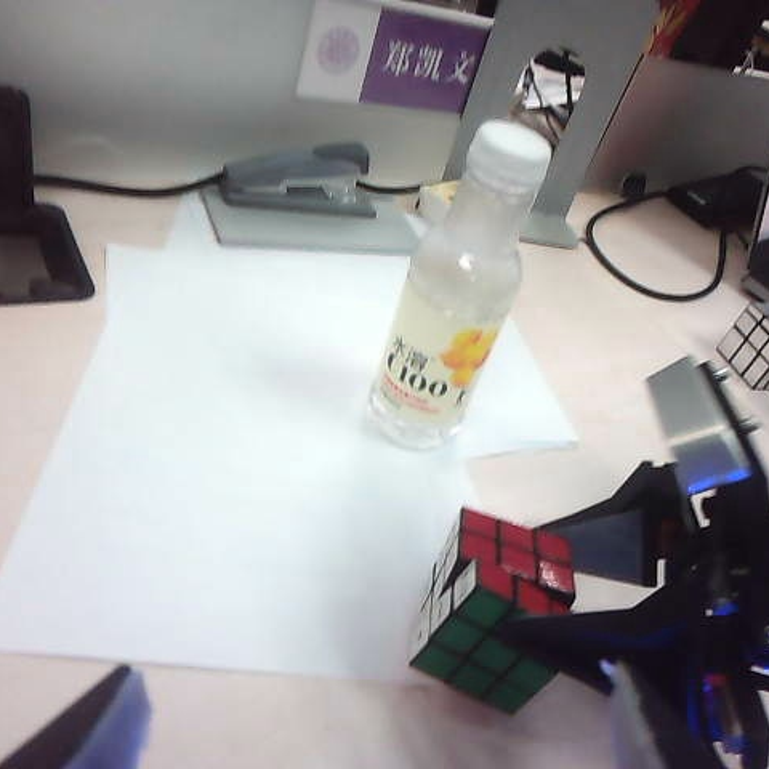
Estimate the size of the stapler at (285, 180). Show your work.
True size ≈ 11.4 cm
Opposite edges: (221, 180), (356, 180)
Size in the image = 356 − 221 = 135 px
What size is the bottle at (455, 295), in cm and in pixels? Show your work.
True size ≈ 20.2 cm
Opposite edges: (394, 440), (526, 129)
Size in the image = √((526 − 394)² + (440 − 129)²) = 338 px
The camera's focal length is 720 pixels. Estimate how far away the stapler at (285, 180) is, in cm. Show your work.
Distance from the camera = focal length × true size ÷ size in the image = 720 × 11.4 ÷ 135 = 60.8 cm
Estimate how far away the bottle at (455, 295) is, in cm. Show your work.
Distance from the camera = focal length × true size ÷ size in the image = 720 × 20.2 ÷ 338 = 43.0 cm
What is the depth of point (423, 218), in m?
0.701
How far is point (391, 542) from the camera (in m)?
0.408
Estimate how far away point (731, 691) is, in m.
0.265
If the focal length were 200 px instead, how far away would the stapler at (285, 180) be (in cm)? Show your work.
Distance from the camera = focal length × true size ÷ size in the image = 200 × 11.4 ÷ 135 = 16.9 cm
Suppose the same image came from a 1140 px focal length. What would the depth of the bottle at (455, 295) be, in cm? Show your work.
Distance from the camera = focal length × true size ÷ size in the image = 1140 × 20.2 ÷ 338 = 68.1 cm
